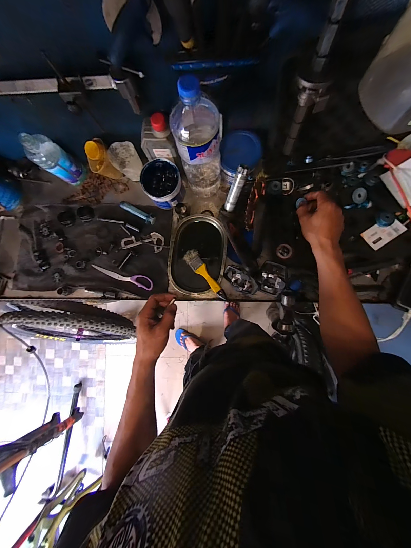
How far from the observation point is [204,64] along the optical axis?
1.022ft

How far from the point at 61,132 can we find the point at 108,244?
11.18 inches

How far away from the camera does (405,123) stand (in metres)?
0.145

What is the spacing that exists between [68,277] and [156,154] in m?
0.430

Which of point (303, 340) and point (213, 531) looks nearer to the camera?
point (213, 531)

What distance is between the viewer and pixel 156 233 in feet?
1.960

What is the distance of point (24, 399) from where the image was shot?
1.481m

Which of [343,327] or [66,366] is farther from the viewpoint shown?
[66,366]

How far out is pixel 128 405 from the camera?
1.248ft

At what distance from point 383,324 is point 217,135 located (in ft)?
2.601

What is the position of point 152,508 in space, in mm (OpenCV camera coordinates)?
(-50, 219, 191)

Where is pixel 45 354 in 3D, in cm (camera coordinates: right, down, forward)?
(-117.9, 59.3, 150.6)

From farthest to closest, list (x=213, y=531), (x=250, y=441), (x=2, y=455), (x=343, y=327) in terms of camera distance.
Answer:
(x=2, y=455) → (x=343, y=327) → (x=250, y=441) → (x=213, y=531)

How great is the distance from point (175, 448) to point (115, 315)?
88.9cm

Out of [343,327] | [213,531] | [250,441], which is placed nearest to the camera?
[213,531]

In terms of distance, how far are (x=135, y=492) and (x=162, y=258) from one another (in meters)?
0.473

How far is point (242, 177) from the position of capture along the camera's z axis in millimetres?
473

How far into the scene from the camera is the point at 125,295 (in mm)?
593

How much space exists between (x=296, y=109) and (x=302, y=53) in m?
0.086

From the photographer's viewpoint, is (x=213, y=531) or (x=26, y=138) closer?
(x=213, y=531)

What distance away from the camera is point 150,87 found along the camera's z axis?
39.2 centimetres

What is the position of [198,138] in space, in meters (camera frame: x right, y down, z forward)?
(-0.014, -0.255, 0.386)

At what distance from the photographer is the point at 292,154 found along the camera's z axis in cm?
51.2
